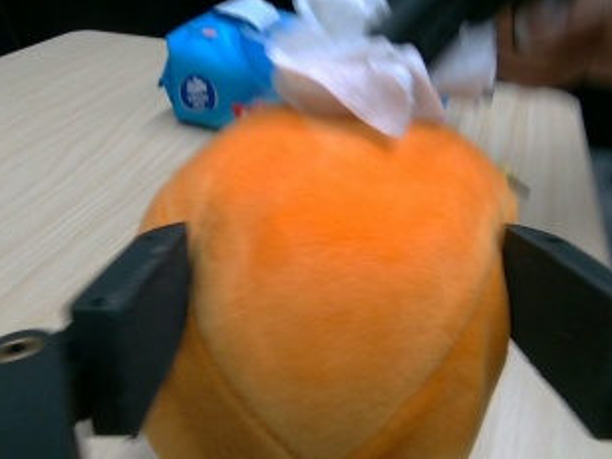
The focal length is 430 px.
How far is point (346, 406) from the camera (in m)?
0.070
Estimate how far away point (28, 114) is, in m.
0.372
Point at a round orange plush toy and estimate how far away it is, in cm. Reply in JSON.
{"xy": [338, 362], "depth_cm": 7.1}
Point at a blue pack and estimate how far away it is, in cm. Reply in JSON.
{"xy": [217, 72], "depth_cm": 31.0}
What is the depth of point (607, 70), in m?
0.190
